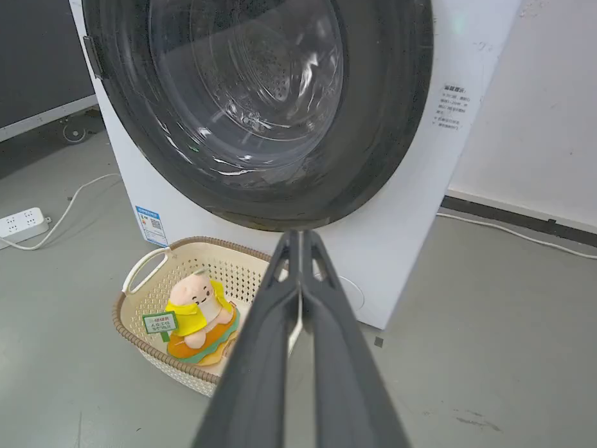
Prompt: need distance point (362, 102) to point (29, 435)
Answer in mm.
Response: 710

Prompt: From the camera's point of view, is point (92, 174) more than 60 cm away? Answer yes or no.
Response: yes

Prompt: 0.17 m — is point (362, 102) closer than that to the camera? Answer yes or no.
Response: no

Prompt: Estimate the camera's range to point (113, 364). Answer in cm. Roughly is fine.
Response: 58

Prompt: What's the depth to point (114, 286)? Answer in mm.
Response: 709

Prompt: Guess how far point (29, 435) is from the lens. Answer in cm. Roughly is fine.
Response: 48

